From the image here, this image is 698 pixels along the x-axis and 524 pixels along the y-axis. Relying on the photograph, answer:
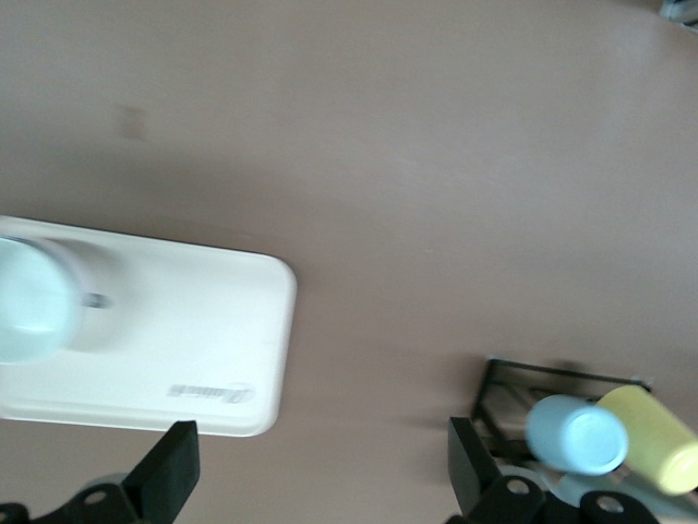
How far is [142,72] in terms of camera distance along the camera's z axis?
39.2 cm

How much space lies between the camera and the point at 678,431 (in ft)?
1.32

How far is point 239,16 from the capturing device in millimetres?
391

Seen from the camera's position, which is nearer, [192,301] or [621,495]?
[621,495]

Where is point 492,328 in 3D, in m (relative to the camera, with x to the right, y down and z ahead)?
(0.168, 0.074, 0.508)

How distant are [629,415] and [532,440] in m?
0.11

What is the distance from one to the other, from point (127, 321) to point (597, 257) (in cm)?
54.0

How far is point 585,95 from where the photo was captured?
0.45 metres

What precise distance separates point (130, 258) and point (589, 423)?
18.12 inches

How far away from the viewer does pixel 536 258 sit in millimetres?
491

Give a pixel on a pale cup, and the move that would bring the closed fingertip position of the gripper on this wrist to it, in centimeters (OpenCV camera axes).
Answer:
[33,301], offset (-30.4, -2.8, 24.8)

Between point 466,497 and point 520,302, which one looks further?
point 520,302

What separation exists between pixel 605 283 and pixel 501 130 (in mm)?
232

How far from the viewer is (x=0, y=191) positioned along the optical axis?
1.324 ft

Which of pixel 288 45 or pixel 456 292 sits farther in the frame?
pixel 456 292

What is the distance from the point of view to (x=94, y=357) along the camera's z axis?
0.46 meters

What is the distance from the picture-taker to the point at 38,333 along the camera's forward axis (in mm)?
415

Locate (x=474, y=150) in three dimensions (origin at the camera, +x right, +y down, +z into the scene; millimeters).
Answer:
(131, -124, 449)
